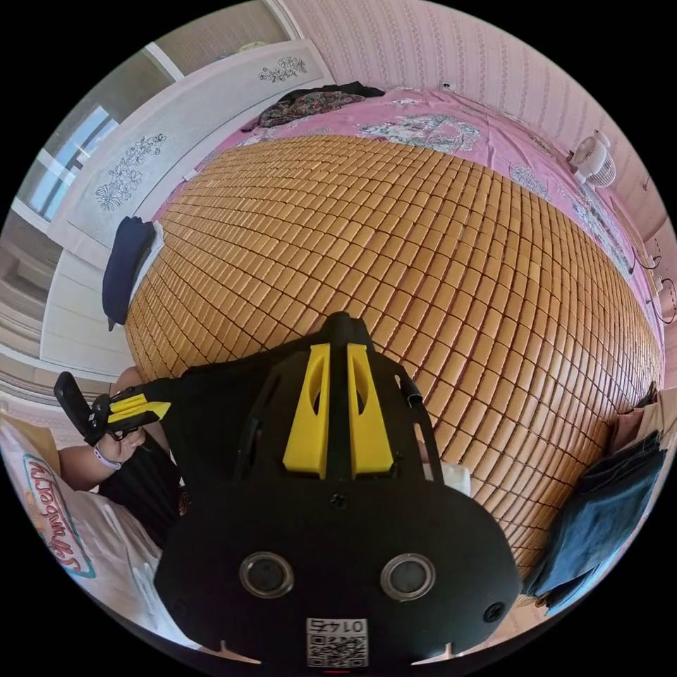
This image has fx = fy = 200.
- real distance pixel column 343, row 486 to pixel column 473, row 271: 28cm
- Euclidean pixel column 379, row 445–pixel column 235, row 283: 32cm
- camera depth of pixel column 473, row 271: 22cm
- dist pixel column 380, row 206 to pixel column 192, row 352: 39cm
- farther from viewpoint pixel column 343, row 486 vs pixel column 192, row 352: pixel column 192, row 352
